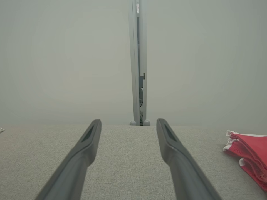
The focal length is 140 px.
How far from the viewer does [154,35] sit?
1.997 feet

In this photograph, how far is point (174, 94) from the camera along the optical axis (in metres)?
0.692

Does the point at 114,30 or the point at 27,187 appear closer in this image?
the point at 27,187

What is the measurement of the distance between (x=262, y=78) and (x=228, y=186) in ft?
2.074

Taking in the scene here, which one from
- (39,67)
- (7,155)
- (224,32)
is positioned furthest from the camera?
(39,67)

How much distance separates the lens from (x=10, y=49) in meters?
0.638

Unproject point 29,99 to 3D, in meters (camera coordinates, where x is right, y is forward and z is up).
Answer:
(-0.583, 0.731, 0.002)

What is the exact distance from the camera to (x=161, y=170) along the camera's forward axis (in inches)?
10.58

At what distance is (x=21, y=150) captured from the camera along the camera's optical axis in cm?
33.4

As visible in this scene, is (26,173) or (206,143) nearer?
(26,173)

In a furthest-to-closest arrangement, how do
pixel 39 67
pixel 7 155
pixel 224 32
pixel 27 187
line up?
pixel 39 67 > pixel 224 32 > pixel 7 155 > pixel 27 187

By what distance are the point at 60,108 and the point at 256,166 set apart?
80.1cm

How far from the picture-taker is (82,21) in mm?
594

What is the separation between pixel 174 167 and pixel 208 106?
2.352 ft

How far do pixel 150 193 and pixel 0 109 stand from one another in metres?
0.988

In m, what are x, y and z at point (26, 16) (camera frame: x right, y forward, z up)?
(-0.488, 0.585, 0.385)

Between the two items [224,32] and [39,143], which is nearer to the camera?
[39,143]

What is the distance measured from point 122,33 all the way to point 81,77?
29.0cm

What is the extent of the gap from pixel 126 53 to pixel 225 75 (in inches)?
18.28

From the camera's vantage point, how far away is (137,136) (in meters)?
0.391

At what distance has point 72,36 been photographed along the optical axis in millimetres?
615

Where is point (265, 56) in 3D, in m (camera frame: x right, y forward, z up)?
(0.576, 0.602, 0.189)

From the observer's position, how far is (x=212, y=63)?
2.066 ft
